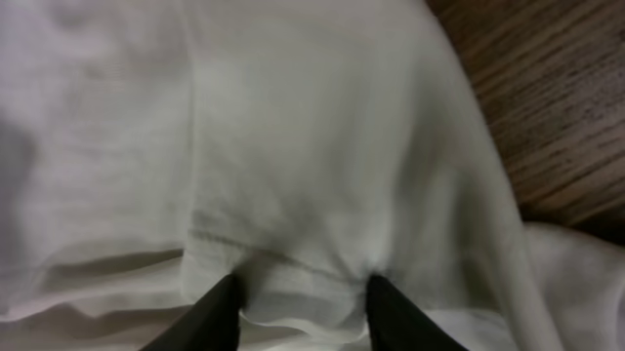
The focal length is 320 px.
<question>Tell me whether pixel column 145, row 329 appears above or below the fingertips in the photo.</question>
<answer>Below.</answer>
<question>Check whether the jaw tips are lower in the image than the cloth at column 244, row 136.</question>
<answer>Yes.</answer>
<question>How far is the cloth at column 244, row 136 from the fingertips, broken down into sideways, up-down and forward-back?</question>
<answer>1.7 cm to the left / 4.6 cm up / 0.6 cm forward.</answer>
